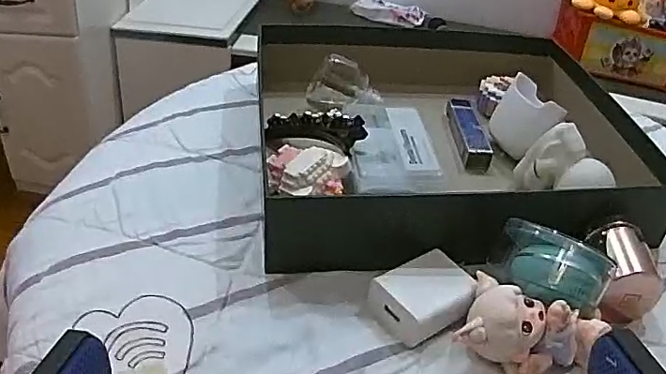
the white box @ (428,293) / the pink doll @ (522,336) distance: 5.3 centimetres.
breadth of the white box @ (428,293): 5.3 centimetres.
